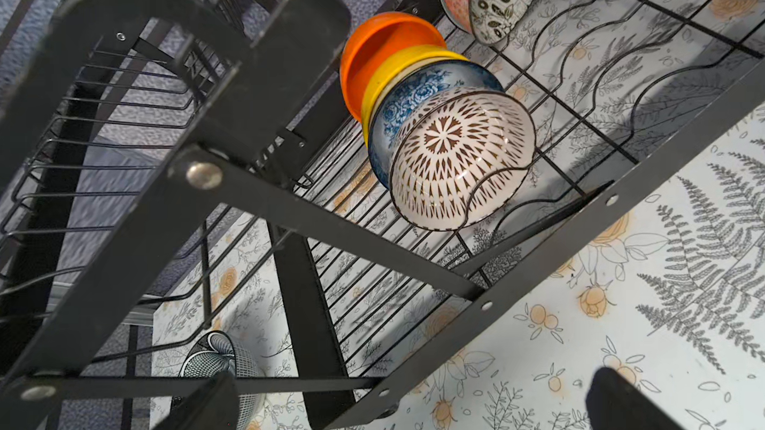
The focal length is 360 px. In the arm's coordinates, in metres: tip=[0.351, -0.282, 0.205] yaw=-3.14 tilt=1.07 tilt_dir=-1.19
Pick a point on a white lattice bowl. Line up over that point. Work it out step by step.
White lattice bowl: at (462, 157)
Where the gripper would land: (572, 383)
Offset right in the image ~ -0.048 m
Offset up in the image ~ 0.158 m
Image right, in the arm's axes = (cos(yaw), sin(yaw)) = (cos(-3.14), sin(-3.14)) = (-1.000, -0.002)
Image up, in the arm's axes = (-sin(yaw), cos(yaw)) = (0.002, -1.000)
Move = offset right * image right + offset up * image up = -0.048 * (-1.000, -0.002) + 0.158 * (0.002, -1.000) = (0.048, -0.158) m
Goal = tip + move = (0.351, -0.282) + (0.048, -0.158) = (0.399, -0.440) m
Distance to move = sqrt(0.048**2 + (-0.158)**2) = 0.165 m
Lined up already (within 0.02 m)? 0.165 >= 0.02, so no
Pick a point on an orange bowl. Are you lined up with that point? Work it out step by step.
Orange bowl: at (379, 51)
Where the gripper would land: (572, 383)
Offset right in the image ~ -0.088 m
Offset up in the image ~ 0.239 m
Image right, in the arm's axes = (cos(yaw), sin(yaw)) = (cos(-3.14), sin(-3.14)) = (-1.000, -0.002)
Image up, in the arm's axes = (-sin(yaw), cos(yaw)) = (0.002, -1.000)
Move = offset right * image right + offset up * image up = -0.088 * (-1.000, -0.002) + 0.239 * (0.002, -1.000) = (0.088, -0.239) m
Goal = tip + move = (0.351, -0.282) + (0.088, -0.239) = (0.439, -0.521) m
Distance to move = sqrt(0.088**2 + (-0.239)**2) = 0.255 m
Lined up (within 0.02 m)? 0.255 >= 0.02, so no
